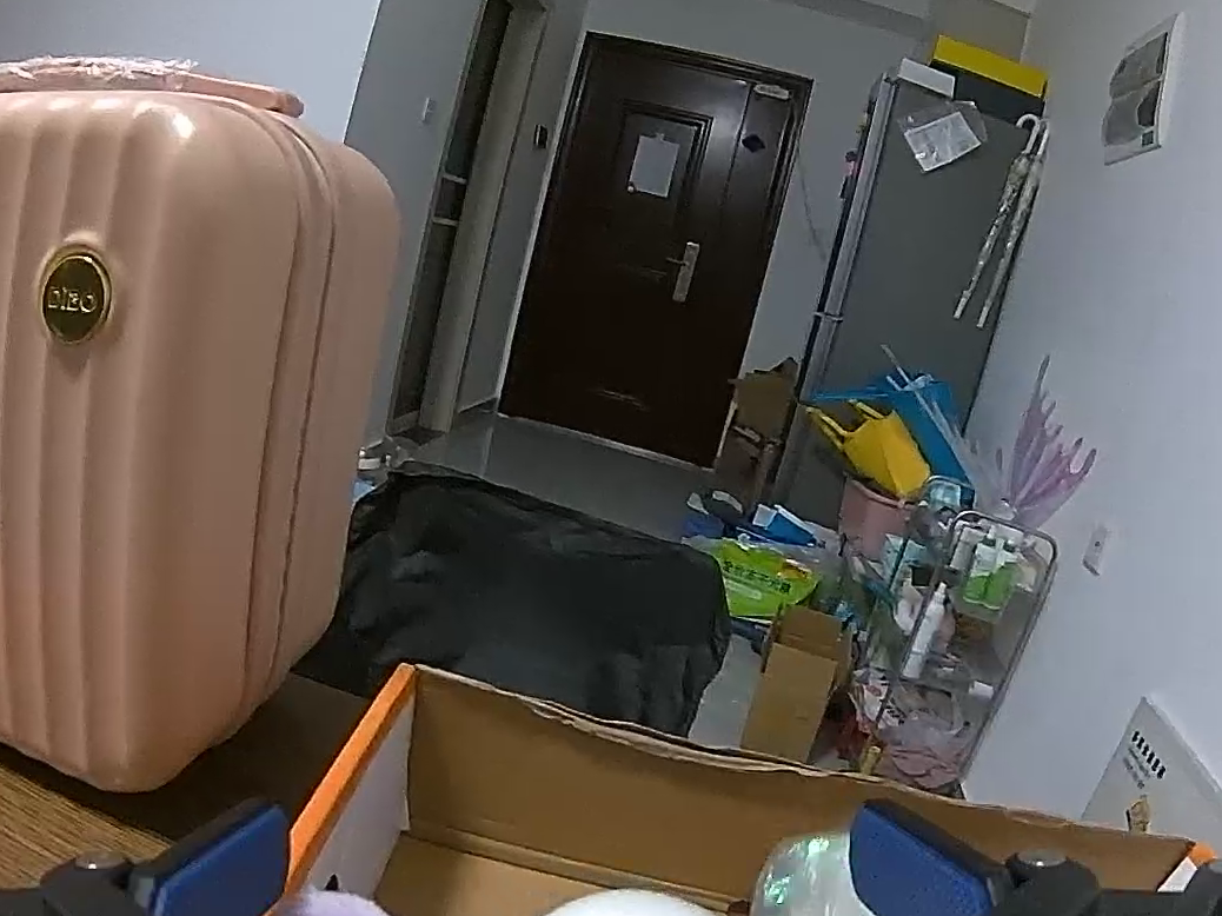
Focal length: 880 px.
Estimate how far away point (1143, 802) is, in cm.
105.1
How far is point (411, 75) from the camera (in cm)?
246.4
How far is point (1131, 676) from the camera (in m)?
1.224
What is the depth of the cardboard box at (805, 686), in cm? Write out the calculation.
Actual size: about 17.0 cm
Edges: (759, 674), (832, 694)
Apparent size = sqrt((832 - 759)^2 + (694 - 674)^2) = 76 px
Distance from the camera = focal length * actual size / apparent size = 880 * 17.0 / 76 = 196.8 cm
